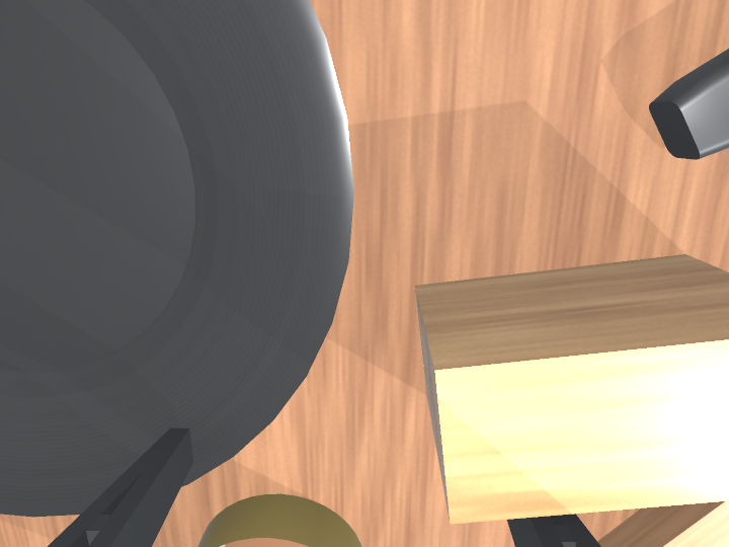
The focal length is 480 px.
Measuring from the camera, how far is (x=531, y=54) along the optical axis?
0.099m

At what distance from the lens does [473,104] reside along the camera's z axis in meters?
0.102

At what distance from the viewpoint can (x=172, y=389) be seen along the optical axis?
0.370 ft

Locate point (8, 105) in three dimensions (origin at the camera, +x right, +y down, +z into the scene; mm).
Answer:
(-75, -35, 101)

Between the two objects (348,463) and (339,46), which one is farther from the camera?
(348,463)

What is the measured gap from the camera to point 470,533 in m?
0.136

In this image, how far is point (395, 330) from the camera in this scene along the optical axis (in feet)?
0.388

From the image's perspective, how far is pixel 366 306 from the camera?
117 millimetres

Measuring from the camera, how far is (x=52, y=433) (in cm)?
11.7

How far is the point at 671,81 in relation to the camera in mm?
100

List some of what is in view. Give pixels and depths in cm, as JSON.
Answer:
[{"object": "block", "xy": [579, 388], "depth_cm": 7.5}]

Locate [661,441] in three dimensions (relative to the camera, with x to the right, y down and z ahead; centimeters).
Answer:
(4.8, 2.7, 7.8)

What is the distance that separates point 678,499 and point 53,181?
137 millimetres

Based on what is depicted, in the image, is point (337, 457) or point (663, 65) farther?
point (337, 457)

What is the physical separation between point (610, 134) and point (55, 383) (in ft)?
0.467

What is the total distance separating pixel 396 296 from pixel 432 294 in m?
0.011

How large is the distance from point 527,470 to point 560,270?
0.049m
